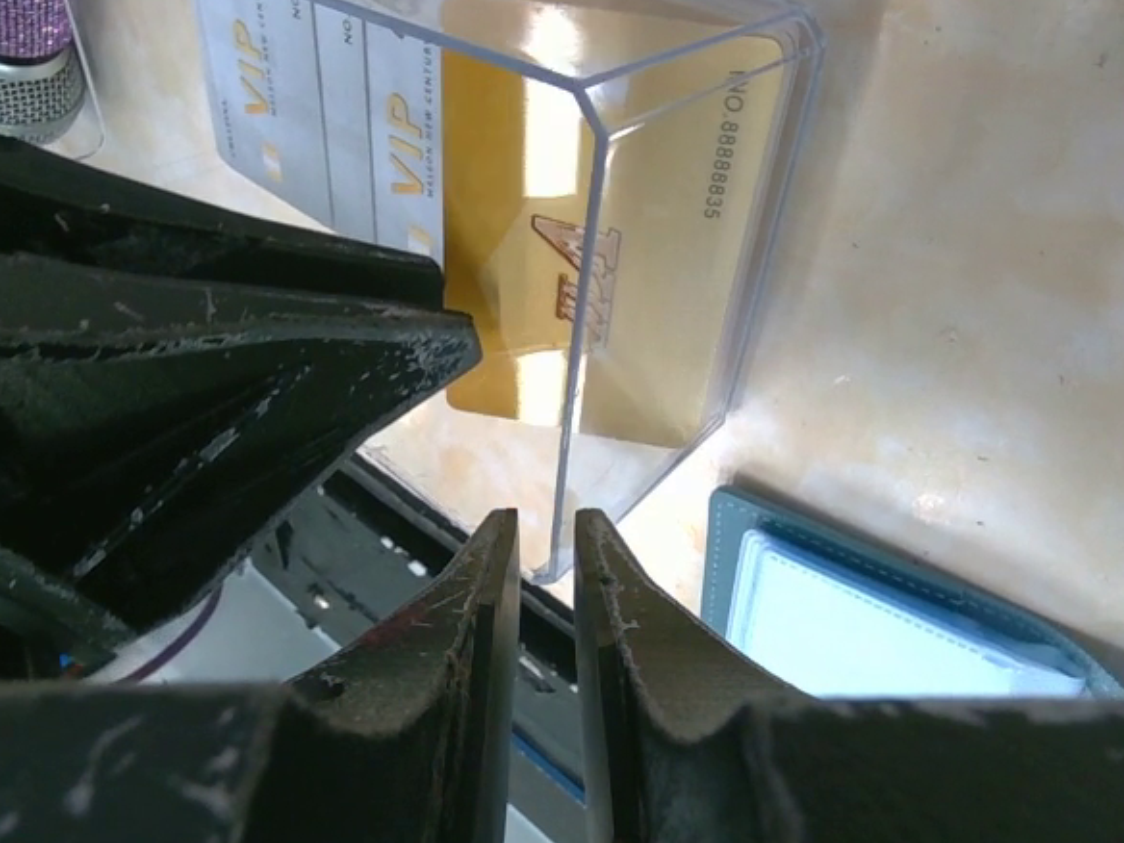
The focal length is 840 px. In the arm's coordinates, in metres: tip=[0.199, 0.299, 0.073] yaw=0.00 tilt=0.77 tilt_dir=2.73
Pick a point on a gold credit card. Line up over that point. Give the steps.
Gold credit card: at (518, 143)
Where the gripper would land: (711, 401)
Offset right in the image ~ -0.027 m
Offset up in the image ~ 0.057 m
Image right, in the arm's axes = (cos(yaw), sin(yaw)) = (cos(0.00), sin(0.00)) = (1.000, 0.000)
Image up, in the arm's axes = (-sin(yaw), cos(yaw)) = (0.000, 1.000)
Move = offset right * image right + offset up * image up = -0.027 * (1.000, 0.000) + 0.057 * (0.000, 1.000) = (-0.027, 0.057) m
Goal = tip + move = (0.199, 0.299) + (-0.027, 0.057) = (0.172, 0.356) m
Length of the move = sqrt((-0.027)**2 + 0.057**2) = 0.063 m
Lined up to begin with (within 0.02 m)? 0.063 >= 0.02, so no
